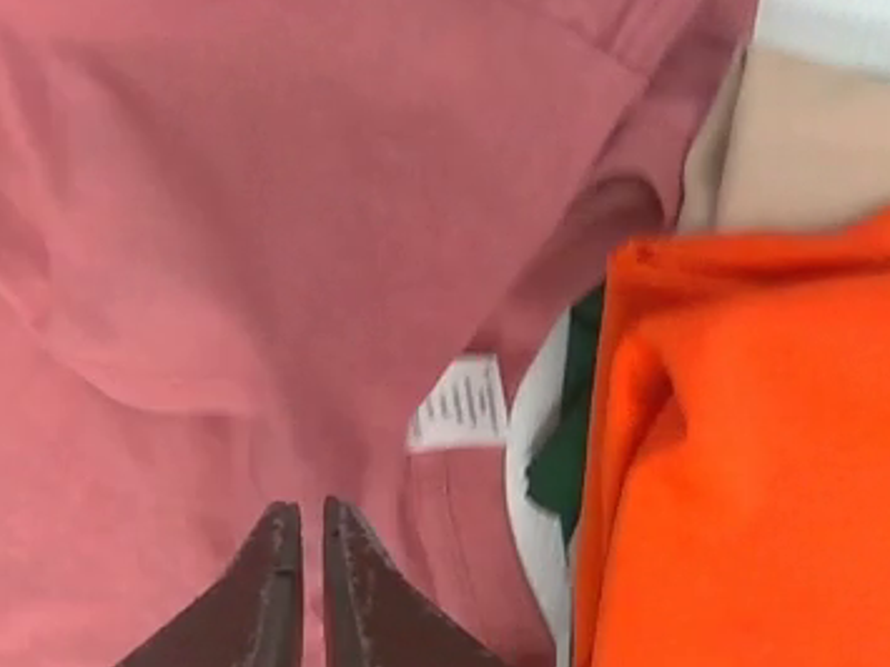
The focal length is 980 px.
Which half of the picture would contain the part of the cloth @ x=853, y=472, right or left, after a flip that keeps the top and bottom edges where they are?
left
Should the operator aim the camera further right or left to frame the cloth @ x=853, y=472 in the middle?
right
